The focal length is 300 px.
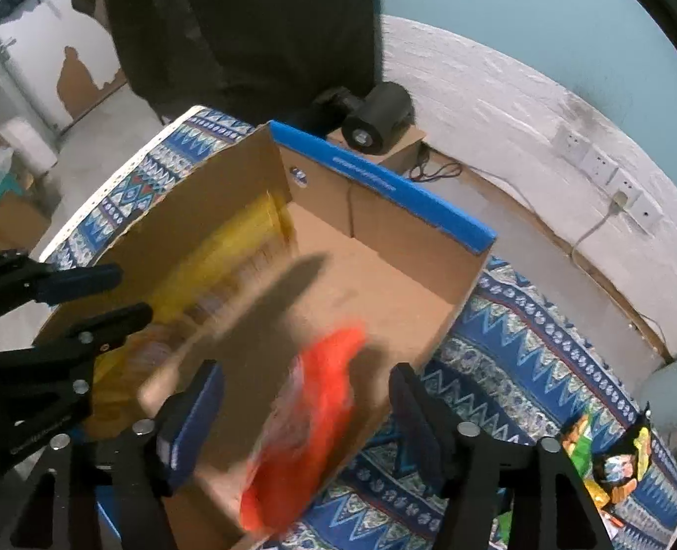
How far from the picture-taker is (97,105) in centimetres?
145.9

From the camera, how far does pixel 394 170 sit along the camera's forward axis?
0.808 m

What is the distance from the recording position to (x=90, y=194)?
1001 mm

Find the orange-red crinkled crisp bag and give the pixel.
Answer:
(308, 426)

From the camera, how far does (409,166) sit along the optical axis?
84.4 centimetres

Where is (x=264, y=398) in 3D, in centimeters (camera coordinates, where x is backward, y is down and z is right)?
(-24.8, 10.9, -6.4)

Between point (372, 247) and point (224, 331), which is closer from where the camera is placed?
point (224, 331)

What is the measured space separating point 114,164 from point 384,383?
147.1 centimetres

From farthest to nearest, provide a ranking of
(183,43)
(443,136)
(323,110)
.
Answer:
1. (443,136)
2. (323,110)
3. (183,43)

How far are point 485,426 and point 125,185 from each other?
56.2 centimetres

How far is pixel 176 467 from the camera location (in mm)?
60

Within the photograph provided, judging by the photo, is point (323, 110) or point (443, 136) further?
point (443, 136)

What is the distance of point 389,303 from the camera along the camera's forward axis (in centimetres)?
28.3

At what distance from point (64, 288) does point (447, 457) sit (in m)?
0.193

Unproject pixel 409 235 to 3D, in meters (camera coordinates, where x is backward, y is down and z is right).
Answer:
(-0.248, -0.032, 0.059)

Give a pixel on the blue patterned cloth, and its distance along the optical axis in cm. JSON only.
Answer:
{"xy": [516, 347], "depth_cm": 24.0}

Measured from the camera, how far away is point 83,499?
0.042 metres

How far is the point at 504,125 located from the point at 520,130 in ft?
0.148

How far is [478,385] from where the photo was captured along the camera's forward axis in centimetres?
22.5
